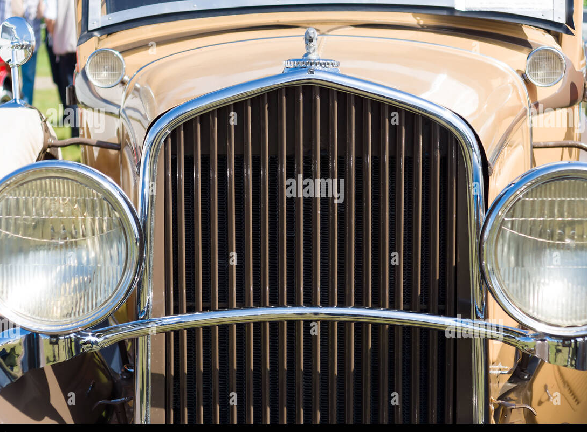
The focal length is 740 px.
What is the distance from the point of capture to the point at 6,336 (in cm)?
192

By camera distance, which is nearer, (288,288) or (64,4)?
(288,288)

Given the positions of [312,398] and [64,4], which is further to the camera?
[64,4]

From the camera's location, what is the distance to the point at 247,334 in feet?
6.49

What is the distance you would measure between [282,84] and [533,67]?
102 cm

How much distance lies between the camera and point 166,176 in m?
1.92

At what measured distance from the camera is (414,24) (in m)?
2.51

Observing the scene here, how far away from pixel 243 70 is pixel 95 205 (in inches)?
22.9

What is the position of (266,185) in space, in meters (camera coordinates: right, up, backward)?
(-0.07, 0.08, -1.89)

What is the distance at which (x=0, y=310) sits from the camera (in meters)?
1.76

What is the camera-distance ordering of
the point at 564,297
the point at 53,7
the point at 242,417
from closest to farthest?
the point at 564,297 → the point at 242,417 → the point at 53,7

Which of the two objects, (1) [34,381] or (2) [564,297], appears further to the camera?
(1) [34,381]

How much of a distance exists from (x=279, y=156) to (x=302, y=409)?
682mm

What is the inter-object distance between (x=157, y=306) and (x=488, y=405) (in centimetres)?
92

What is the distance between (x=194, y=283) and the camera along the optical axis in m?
1.96

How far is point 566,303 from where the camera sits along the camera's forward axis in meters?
1.72

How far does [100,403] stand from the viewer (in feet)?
7.00

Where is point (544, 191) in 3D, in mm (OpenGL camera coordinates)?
(581, 56, -1703)

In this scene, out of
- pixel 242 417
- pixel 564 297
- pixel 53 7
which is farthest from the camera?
pixel 53 7

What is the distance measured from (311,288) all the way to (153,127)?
1.91 feet

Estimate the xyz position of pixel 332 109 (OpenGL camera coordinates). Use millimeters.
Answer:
(99, 267, -1863)

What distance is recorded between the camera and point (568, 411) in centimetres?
204

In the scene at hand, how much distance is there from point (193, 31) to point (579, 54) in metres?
1.40
